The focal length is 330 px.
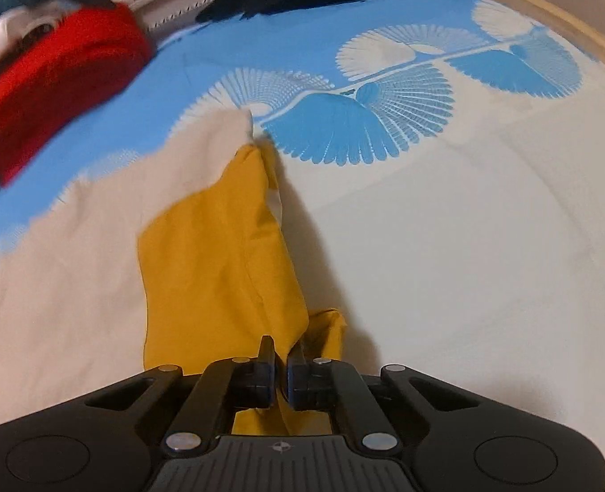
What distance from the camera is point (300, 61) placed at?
1.707 feet

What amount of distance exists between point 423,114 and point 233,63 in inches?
15.90

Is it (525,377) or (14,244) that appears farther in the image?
(14,244)

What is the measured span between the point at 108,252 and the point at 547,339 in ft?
1.623

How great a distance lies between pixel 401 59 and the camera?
457mm

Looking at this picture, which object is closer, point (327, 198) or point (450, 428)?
point (450, 428)

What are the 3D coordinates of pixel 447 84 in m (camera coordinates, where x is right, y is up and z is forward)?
(0.205, 0.228, 0.399)

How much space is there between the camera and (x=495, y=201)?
291mm

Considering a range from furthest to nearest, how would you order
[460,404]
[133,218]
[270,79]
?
1. [270,79]
2. [133,218]
3. [460,404]

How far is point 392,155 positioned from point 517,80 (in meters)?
0.272

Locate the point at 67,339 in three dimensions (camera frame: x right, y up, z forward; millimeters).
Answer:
(-292, -113, 328)

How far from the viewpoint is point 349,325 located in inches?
10.59

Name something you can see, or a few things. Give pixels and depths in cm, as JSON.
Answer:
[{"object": "blue-and-white patterned bedsheet", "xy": [419, 235], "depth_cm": 29.5}]

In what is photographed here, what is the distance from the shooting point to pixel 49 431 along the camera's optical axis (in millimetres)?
45

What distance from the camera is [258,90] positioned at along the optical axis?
49.4 centimetres

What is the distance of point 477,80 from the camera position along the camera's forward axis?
0.392 metres

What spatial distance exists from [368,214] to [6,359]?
1.799 feet

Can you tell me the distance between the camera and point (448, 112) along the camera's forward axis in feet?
1.211
